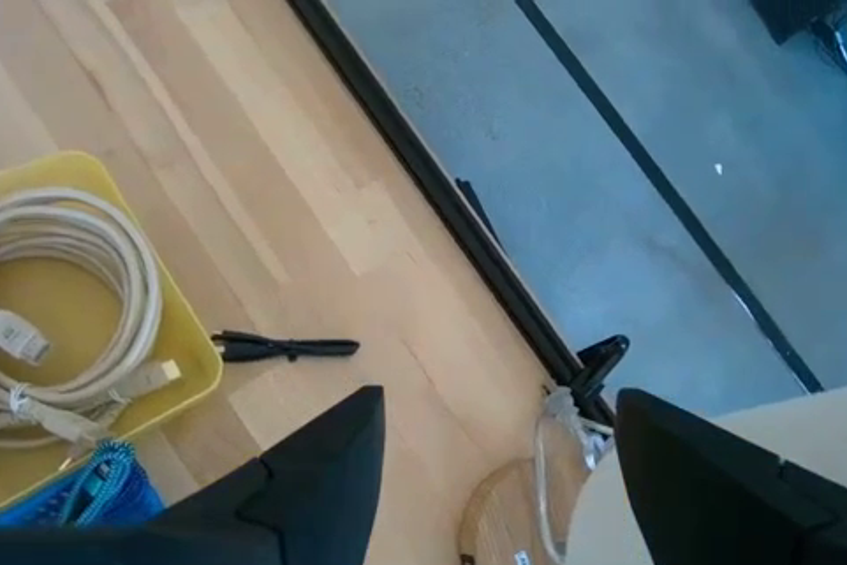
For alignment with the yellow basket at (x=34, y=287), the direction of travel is left.
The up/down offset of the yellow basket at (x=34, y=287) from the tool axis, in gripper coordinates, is 6.7 cm down.
